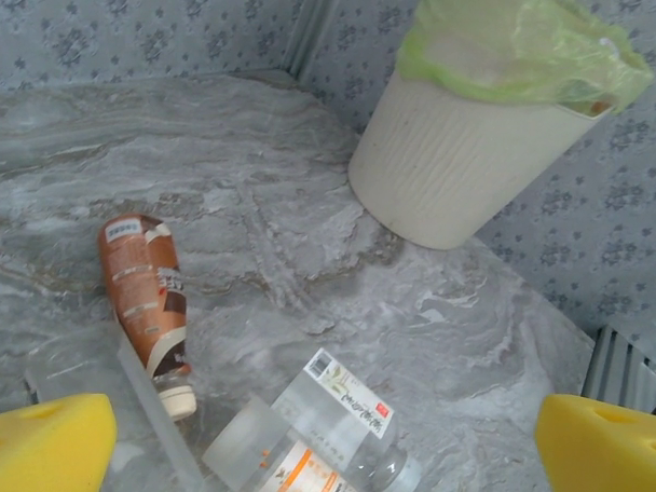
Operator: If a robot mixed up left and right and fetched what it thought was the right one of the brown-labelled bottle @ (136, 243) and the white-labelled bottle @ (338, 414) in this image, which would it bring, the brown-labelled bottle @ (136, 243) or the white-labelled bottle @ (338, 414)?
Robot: The brown-labelled bottle.
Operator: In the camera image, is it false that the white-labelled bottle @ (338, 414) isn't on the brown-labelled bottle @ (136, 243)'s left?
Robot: No.
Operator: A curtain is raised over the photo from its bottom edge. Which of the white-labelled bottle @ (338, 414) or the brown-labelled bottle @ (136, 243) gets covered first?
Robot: The white-labelled bottle.
